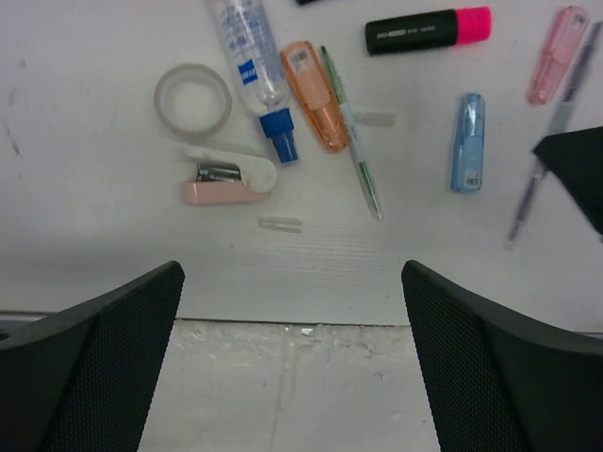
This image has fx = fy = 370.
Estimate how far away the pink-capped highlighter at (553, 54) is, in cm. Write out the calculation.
Real span ≈ 2.6 cm
Edge pixels: (542, 49), (570, 62)
Span in the image = √((570 − 542)² + (62 − 49)²) = 31 px
Distance = focal length × real span / span in the image = 370 × 2.6 / 31 = 31.0 cm
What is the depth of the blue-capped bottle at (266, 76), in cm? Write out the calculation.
Real span ≈ 3.1 cm
Edge pixels: (240, 85), (283, 71)
Span in the image = √((283 − 240)² + (85 − 71)²) = 45 px
Distance = focal length × real span / span in the image = 370 × 3.1 / 45 = 25.5 cm
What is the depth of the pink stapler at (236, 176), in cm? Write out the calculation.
Real span ≈ 5.6 cm
Edge pixels: (196, 175), (276, 177)
Span in the image = √((276 − 196)² + (177 − 175)²) = 80 px
Distance = focal length × real span / span in the image = 370 × 5.6 / 80 = 25.9 cm
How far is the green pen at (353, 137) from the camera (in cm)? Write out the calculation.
Real span ≈ 13.5 cm
Edge pixels: (330, 57), (377, 218)
Span in the image = √((377 − 330)² + (218 − 57)²) = 168 px
Distance = focal length × real span / span in the image = 370 × 13.5 / 168 = 29.7 cm
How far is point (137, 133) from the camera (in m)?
0.26
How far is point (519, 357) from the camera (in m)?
0.07
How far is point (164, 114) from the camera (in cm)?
25.2
